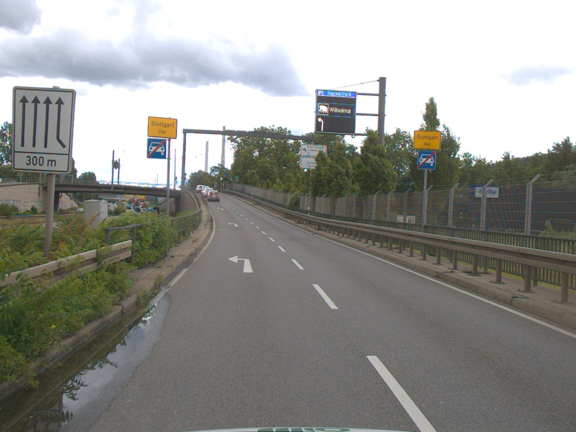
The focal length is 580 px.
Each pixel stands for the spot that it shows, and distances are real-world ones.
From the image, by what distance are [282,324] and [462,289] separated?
5.53 m

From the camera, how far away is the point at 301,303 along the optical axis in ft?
32.6

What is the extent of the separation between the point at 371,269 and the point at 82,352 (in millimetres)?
10440

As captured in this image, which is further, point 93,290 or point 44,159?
point 44,159

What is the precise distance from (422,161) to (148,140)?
29.5 ft

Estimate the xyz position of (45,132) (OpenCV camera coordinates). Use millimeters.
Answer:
(-4812, -1581, 11408)

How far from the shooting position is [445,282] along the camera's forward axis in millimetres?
13367

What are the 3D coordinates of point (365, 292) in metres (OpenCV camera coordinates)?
(1.50, 1.42, 11.35)

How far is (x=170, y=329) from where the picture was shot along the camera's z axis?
769 centimetres

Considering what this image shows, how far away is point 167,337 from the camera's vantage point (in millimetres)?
7163

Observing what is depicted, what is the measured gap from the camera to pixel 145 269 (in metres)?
13.7

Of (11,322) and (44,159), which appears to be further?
(44,159)

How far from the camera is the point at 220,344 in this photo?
6.85m

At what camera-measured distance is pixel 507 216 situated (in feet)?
47.0

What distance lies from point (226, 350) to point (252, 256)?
12.7 meters

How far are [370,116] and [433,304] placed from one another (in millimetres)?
24911

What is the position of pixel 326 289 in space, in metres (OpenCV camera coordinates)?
(0.78, 1.40, 11.69)

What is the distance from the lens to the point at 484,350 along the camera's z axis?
6.83m

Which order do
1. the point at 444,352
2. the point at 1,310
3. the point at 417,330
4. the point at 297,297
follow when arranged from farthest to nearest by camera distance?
the point at 297,297, the point at 417,330, the point at 444,352, the point at 1,310

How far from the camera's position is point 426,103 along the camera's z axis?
22.6m

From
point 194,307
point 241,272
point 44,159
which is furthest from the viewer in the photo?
point 241,272

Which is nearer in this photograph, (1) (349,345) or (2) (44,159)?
(1) (349,345)

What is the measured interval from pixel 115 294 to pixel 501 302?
674 cm
